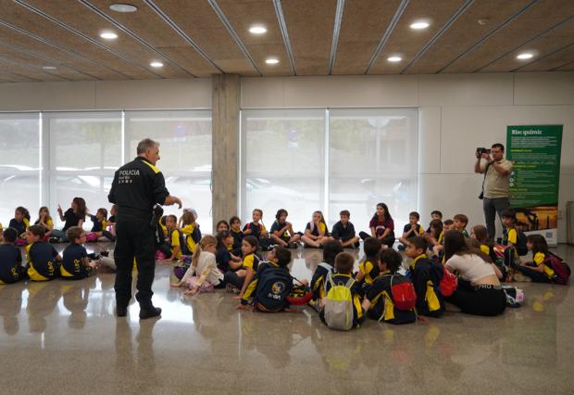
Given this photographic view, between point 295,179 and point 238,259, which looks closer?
point 238,259

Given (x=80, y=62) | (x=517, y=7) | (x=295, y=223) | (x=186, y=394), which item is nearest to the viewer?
(x=186, y=394)

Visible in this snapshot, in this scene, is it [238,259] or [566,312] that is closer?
[566,312]

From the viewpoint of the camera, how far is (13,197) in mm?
11539

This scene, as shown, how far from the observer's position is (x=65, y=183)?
11.4m

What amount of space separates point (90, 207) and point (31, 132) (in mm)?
2298

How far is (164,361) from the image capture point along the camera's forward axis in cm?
346

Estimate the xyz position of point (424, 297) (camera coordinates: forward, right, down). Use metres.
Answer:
(4.59, 1.31, 0.95)

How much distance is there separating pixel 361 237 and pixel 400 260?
5207 mm

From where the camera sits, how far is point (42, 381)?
3104 millimetres

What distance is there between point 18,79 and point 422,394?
1116cm

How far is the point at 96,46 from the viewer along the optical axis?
8.02 metres

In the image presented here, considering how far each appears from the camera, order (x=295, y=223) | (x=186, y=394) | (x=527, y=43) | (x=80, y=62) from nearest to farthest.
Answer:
(x=186, y=394)
(x=527, y=43)
(x=80, y=62)
(x=295, y=223)

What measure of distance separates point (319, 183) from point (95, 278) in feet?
18.4

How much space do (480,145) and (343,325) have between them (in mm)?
7327

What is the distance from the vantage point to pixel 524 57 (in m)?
8.73

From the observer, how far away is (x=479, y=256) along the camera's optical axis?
15.7 feet

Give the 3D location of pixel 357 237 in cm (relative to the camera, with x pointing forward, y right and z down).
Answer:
(922, 136, 77)

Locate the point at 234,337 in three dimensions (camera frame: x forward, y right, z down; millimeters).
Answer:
(4016, -437, 1164)

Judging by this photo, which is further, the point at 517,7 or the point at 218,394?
the point at 517,7

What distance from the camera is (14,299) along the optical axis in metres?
5.27

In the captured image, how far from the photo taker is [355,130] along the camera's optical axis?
1060cm

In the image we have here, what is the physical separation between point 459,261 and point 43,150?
33.4 ft
